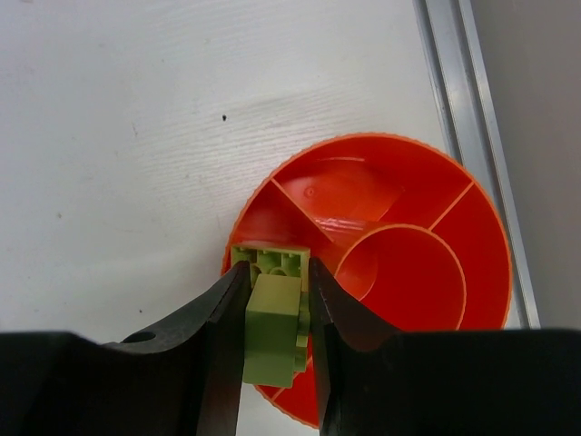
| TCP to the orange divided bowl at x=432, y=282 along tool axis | 0.011 metres |
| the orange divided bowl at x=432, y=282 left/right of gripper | right |
